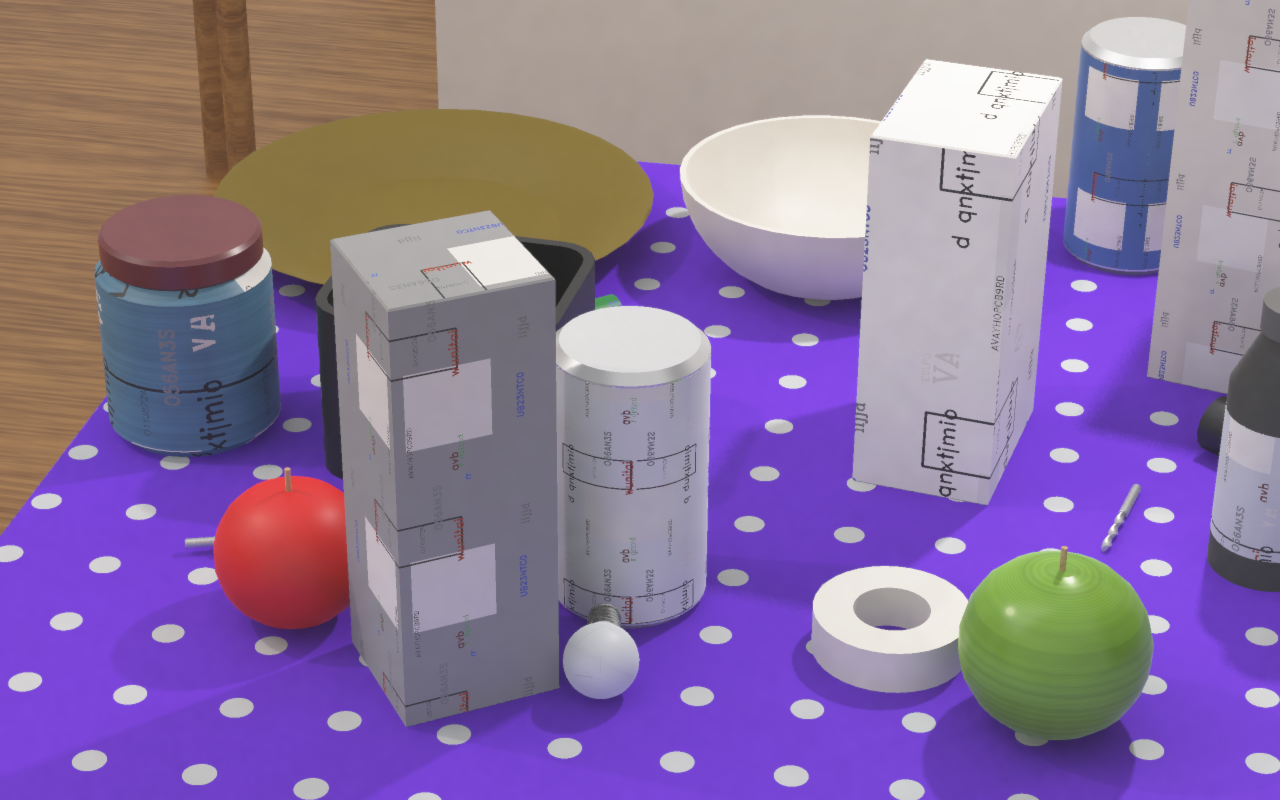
Question: Please, the length of the box near (954, 278)?
Answer: 0.19 m

Question: How far apart, point to point, are the box near (954, 278) and the bowl near (785, 195)?
Answer: 0.30 m

